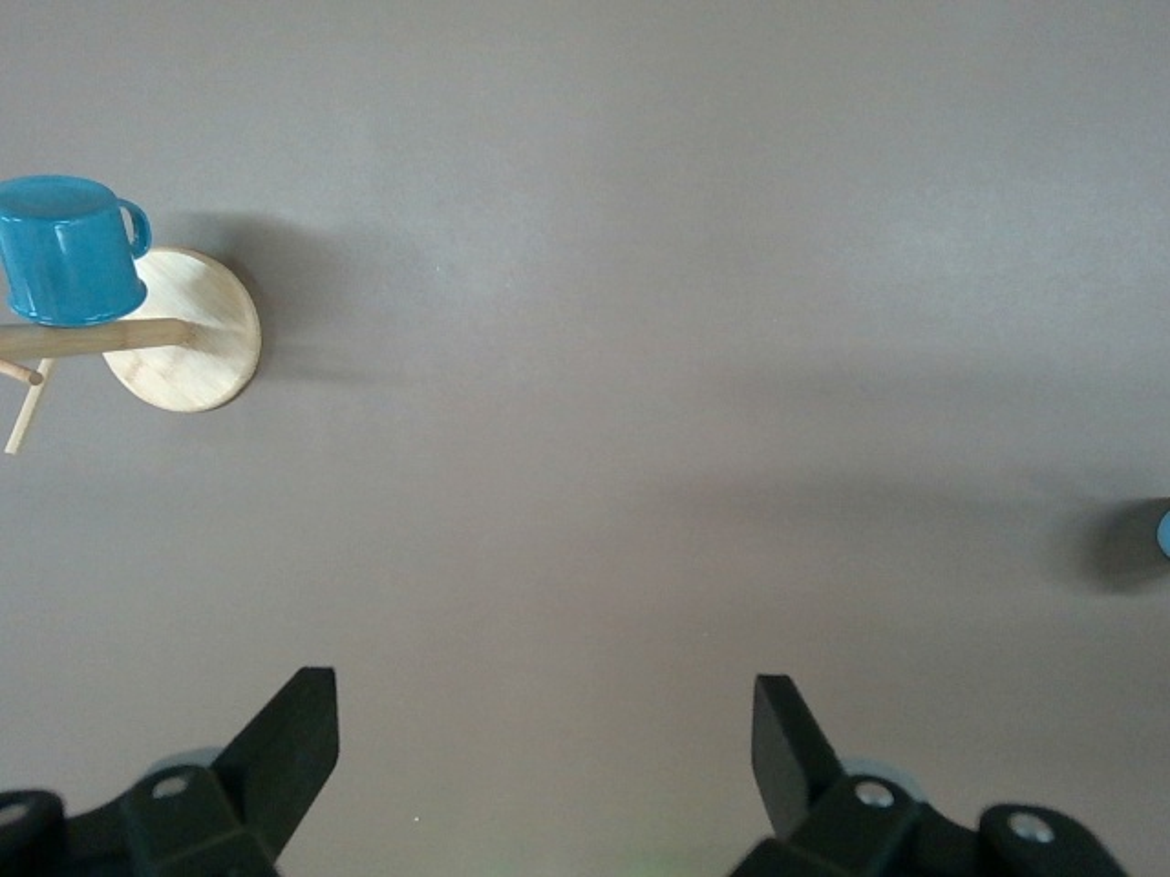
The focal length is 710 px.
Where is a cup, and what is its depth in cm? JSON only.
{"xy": [66, 251], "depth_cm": 41.2}
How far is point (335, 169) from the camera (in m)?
0.544
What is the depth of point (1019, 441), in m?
0.568
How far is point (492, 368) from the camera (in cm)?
57.1
